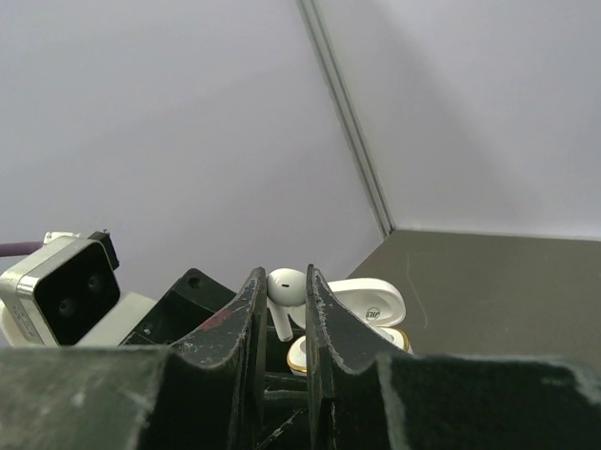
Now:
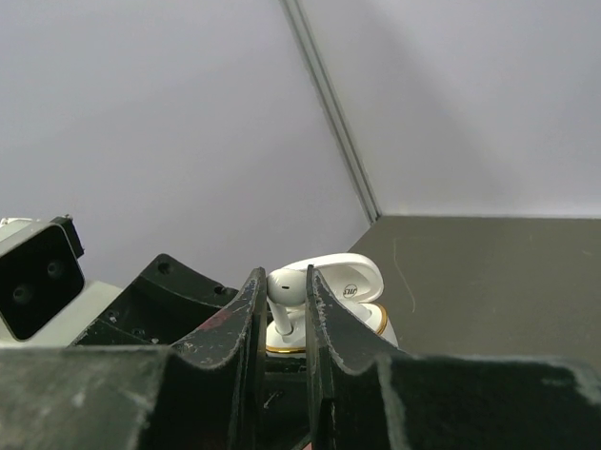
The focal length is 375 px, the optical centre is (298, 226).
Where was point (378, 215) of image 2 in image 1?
[392, 229]
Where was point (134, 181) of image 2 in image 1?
[155, 189]
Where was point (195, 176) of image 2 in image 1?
[214, 185]
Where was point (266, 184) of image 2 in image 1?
[282, 195]
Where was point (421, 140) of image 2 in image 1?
[437, 156]
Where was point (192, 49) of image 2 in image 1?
[216, 63]
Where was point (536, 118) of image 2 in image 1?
[554, 139]
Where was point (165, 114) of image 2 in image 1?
[187, 125]
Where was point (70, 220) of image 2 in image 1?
[107, 235]
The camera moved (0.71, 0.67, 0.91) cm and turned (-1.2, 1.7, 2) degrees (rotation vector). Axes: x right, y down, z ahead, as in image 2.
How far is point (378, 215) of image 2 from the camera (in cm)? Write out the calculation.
In image 1: (392, 229)
Lens distortion: small
Corrected for the turn = (392, 229) rotated by (1.2, -1.7, -2) degrees = (380, 218)
Shift in y = 218 - 215 = 3 px, too small to triangulate
Depth by eye ~ 94.8 cm
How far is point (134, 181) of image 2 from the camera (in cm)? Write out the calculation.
In image 1: (155, 189)
Lens distortion: small
Corrected for the turn = (155, 189) rotated by (1.2, -1.7, -2) degrees = (140, 186)
Shift in x = 140 - 134 = 6 px, too small to triangulate
Depth by eye ~ 57.9 cm
